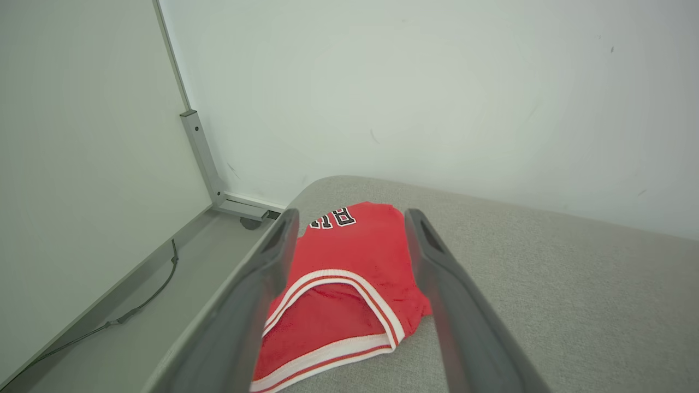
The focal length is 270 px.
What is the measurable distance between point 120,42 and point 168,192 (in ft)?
1.173

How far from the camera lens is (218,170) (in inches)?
33.21

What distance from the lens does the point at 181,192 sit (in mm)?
736

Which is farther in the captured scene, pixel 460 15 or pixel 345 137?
pixel 345 137

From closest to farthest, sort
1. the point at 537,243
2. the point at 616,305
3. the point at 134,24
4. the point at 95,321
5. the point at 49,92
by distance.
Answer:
the point at 616,305, the point at 537,243, the point at 49,92, the point at 134,24, the point at 95,321

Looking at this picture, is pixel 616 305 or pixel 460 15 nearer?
pixel 616 305

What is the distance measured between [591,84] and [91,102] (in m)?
0.910

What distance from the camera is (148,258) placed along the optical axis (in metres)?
0.687

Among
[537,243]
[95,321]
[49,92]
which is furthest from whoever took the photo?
[95,321]

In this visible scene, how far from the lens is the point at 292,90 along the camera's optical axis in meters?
0.612

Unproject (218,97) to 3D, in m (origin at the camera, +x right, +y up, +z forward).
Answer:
(-0.334, 0.238, 0.689)

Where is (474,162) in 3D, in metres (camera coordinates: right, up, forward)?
(0.272, 0.056, 0.568)

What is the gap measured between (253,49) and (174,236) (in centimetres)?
55.3

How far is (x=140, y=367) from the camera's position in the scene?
53.1 cm

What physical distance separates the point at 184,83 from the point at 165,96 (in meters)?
0.083

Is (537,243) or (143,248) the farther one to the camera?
(143,248)

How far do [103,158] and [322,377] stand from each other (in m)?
0.617

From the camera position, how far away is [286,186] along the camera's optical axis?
786 millimetres

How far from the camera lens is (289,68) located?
0.587 meters

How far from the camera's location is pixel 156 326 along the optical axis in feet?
1.991

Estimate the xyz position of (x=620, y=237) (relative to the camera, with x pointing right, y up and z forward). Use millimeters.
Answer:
(394, -70, 366)

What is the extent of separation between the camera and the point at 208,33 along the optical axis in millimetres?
601

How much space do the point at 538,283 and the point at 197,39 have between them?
31.46 inches
